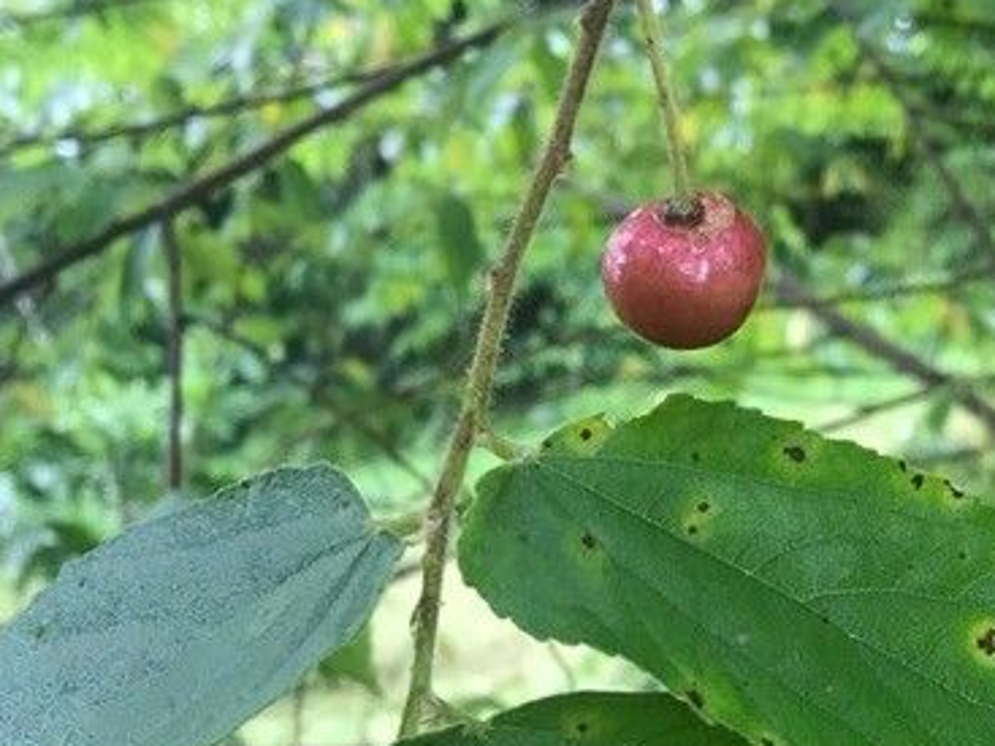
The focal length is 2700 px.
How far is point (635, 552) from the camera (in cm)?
19.5
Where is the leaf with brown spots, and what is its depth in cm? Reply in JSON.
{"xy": [868, 641], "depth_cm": 18.8}
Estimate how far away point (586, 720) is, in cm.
19.2
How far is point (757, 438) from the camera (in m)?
0.19
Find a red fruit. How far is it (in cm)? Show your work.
Location: (684, 272)
Edges: (605, 294), (765, 248)
Span in the image = sqrt((765 - 605)^2 + (294 - 248)^2) = 166 px
Physical span ≈ 1.4 cm
Distance from the camera = focal length * physical span / span in the image = 2700 * 1.4 / 166 = 22.8 cm
